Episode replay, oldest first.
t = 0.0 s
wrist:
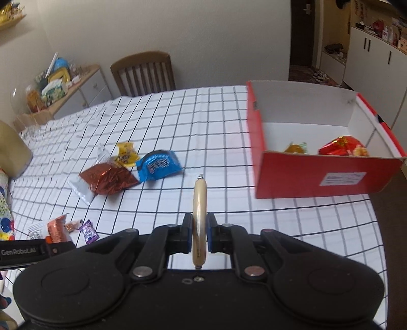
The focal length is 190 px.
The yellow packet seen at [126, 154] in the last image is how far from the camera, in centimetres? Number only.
36.4
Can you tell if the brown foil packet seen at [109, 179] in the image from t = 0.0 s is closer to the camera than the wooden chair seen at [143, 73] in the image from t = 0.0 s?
yes
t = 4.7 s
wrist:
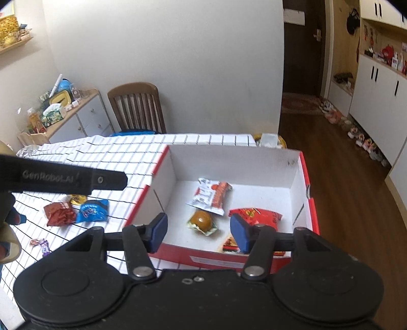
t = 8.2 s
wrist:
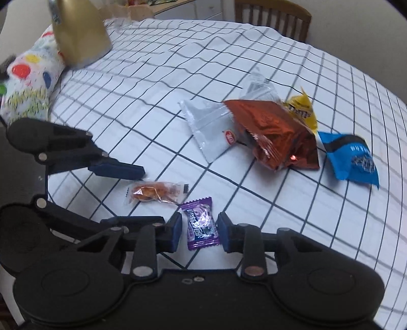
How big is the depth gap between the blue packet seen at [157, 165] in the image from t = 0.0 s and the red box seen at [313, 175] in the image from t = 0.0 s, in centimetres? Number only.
10.0
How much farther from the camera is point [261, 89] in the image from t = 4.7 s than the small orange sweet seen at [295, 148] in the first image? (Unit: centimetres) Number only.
76.2
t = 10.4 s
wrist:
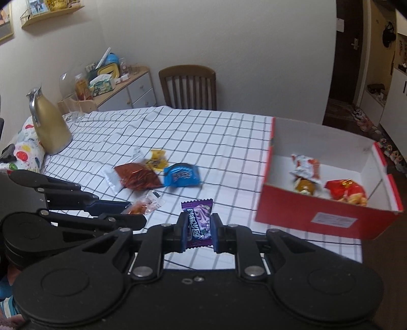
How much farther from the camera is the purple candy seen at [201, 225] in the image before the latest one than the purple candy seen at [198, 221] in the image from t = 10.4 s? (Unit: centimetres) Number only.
3.1
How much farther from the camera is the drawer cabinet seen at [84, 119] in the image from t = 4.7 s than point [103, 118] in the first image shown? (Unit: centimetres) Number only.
51.6
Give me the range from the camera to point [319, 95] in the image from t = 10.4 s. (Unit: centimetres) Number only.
100.8
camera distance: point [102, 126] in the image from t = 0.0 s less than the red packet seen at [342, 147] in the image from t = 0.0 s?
no
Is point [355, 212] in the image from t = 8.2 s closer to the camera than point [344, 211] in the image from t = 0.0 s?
yes
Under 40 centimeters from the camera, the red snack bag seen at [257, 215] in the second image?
yes
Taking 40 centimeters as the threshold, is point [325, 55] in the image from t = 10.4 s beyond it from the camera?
yes
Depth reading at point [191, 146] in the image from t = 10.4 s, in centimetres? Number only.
51.2
